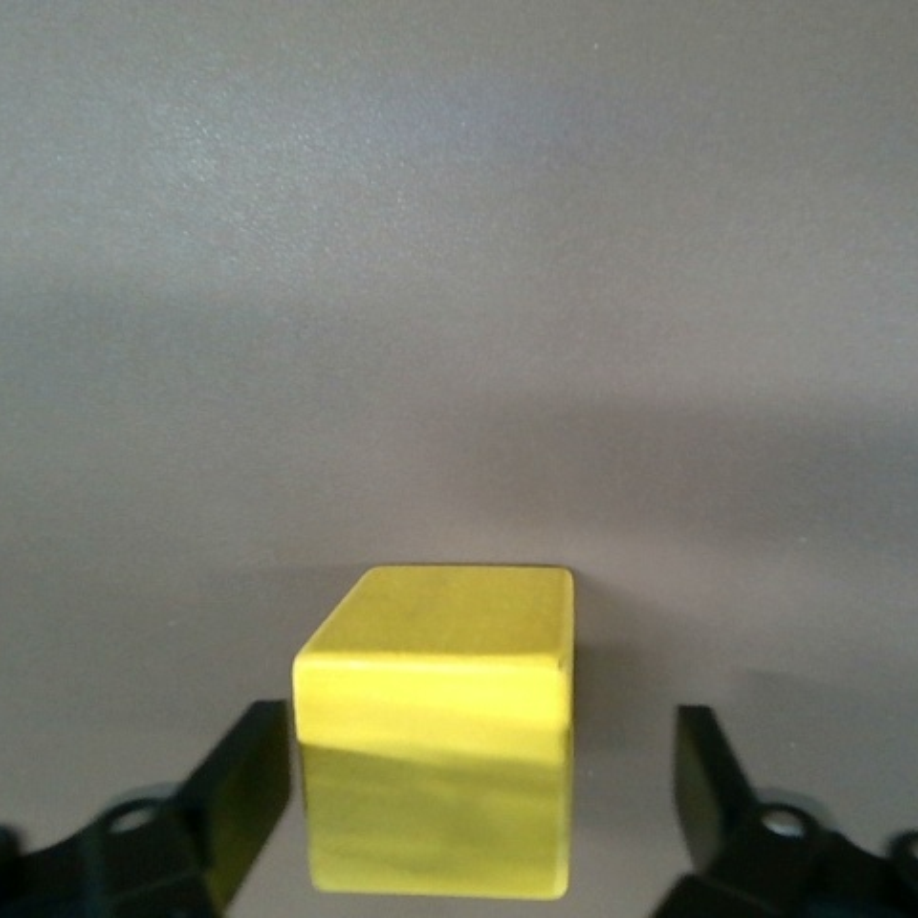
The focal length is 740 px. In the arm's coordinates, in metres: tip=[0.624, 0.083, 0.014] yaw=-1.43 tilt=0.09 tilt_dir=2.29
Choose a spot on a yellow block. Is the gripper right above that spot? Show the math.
Yellow block: at (433, 750)
Spot straight below the gripper: (489, 731)
Gap right in the image ≈ -0.005 m
Gap up in the image ≈ 0.015 m (as if seen from straight overhead; perspective puts the point's pixel below the landing spot)
Image right, in the arm's axes = (cos(yaw), sin(yaw)) = (cos(-1.43), sin(-1.43)) = (0.140, -0.990)
Image up, in the arm's axes = (-sin(yaw), cos(yaw)) = (0.990, 0.140)
Move = gap right × image right + gap up × image up = -0.005 × (0.140, -0.990) + 0.015 × (0.990, 0.140) = (0.014, 0.007) m
Target = tip + move = (0.624, 0.083) + (0.014, 0.007) = (0.638, 0.090) m
Distance to move = √(0.014² + 0.007²) = 0.016 m
Lined up (within 0.02 m)? 0.016 < 0.02, so yes
